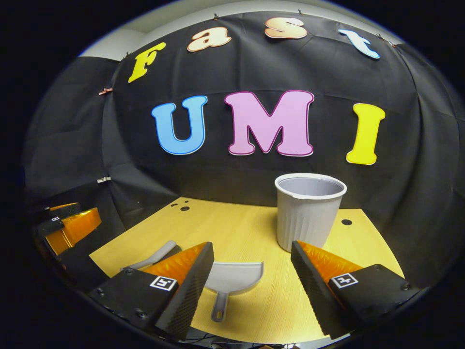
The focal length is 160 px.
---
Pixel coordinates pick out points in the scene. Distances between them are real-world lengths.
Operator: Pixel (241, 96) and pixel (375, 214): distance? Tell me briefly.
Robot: It's about 81.7 centimeters.
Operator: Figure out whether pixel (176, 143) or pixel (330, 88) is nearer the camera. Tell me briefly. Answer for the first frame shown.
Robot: Pixel (330, 88) is the nearer one.
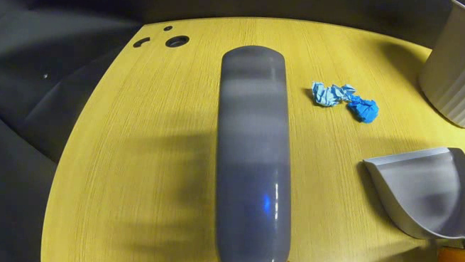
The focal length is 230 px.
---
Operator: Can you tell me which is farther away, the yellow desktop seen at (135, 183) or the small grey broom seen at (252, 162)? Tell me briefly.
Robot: Probably the yellow desktop.
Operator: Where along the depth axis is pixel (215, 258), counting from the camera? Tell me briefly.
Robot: Estimated at 19.8 centimeters.
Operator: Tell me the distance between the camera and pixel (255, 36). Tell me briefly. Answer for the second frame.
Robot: It's about 46.6 centimeters away.
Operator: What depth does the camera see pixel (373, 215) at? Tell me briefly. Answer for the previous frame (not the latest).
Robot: Looks like 47.1 centimeters.
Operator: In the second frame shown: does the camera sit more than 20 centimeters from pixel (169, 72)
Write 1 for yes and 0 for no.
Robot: 1
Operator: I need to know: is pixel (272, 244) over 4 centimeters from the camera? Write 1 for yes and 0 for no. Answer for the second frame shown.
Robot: 1
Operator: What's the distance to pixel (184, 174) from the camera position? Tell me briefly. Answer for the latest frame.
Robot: I'd estimate 26.5 centimeters.
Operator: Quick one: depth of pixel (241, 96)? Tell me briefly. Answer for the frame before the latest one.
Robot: That's 46.3 centimeters.
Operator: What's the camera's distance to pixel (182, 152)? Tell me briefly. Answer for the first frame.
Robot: It's about 62.8 centimeters away.
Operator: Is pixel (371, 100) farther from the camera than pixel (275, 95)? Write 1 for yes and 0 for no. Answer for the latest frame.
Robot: 1
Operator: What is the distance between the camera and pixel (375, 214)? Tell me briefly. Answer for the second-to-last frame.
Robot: Estimated at 46.5 centimeters.
